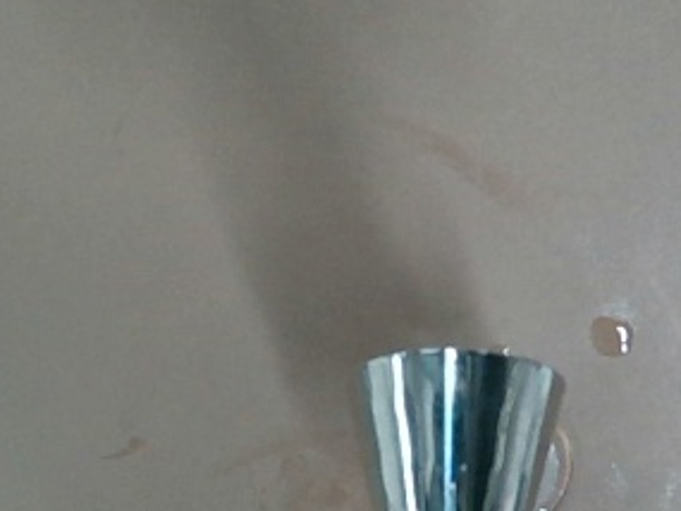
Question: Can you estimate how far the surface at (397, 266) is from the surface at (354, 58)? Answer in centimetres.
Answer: 7.5 cm.

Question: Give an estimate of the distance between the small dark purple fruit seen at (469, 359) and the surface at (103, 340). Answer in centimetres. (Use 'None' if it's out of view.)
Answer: None

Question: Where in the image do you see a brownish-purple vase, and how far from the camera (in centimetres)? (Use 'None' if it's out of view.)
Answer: None

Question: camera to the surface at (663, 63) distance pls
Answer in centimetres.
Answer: 31.2 cm.

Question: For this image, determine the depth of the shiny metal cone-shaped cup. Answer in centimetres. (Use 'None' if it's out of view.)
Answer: 14.5 cm.

